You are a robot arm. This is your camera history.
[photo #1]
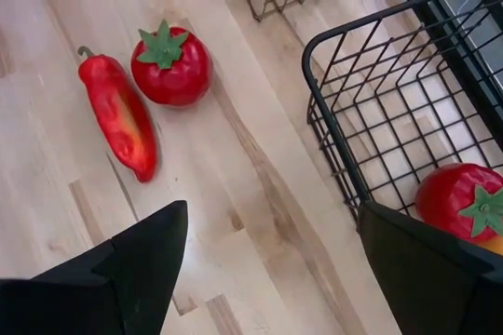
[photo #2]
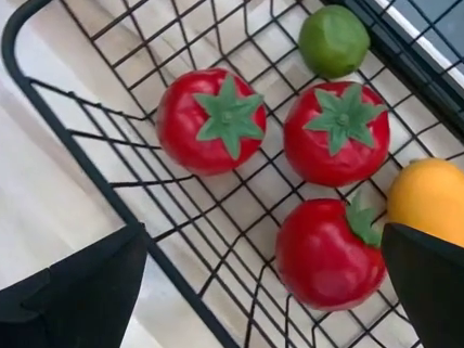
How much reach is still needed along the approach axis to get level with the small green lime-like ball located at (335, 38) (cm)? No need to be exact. 16 centimetres.
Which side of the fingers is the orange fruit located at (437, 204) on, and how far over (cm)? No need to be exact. Right by 11 centimetres.
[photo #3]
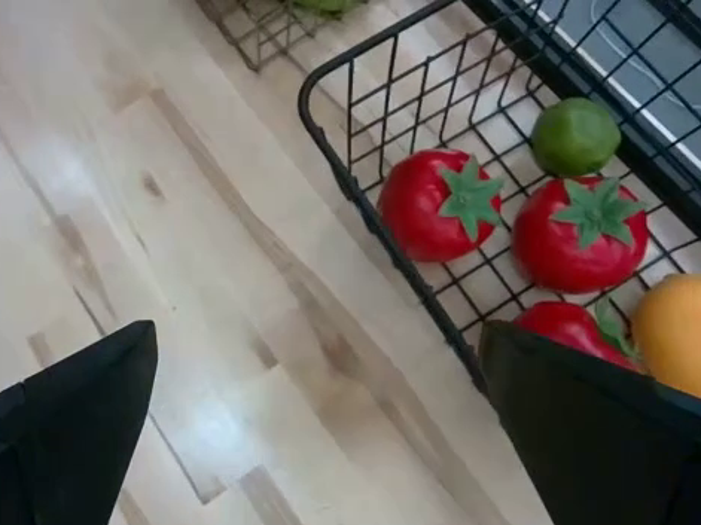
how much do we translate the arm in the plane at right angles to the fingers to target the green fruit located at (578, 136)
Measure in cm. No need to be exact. Right by 17 centimetres, then up by 3 centimetres.
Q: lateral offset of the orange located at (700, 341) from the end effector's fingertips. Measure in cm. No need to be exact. Right by 21 centimetres.
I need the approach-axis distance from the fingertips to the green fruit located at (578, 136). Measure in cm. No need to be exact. 21 centimetres.
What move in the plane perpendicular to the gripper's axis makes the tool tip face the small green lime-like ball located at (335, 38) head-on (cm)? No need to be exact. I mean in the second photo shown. Right by 5 centimetres, then up by 6 centimetres.
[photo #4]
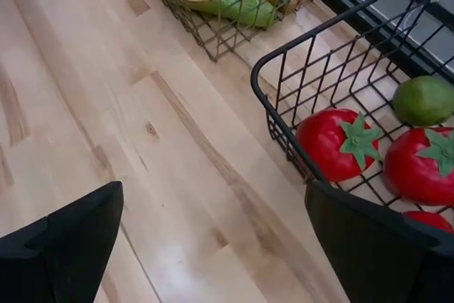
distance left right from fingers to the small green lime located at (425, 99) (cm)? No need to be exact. Right by 21 centimetres.
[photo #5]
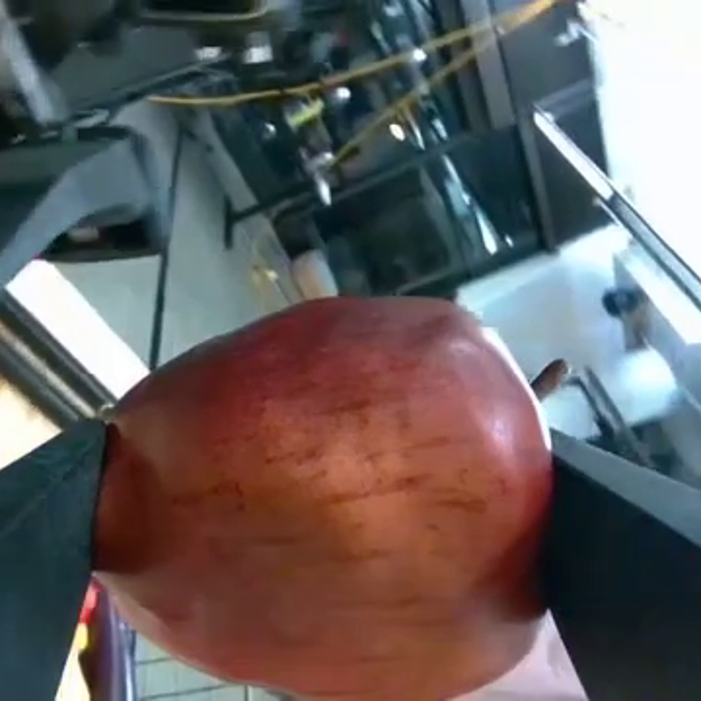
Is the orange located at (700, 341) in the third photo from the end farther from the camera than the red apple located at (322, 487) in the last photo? Yes.
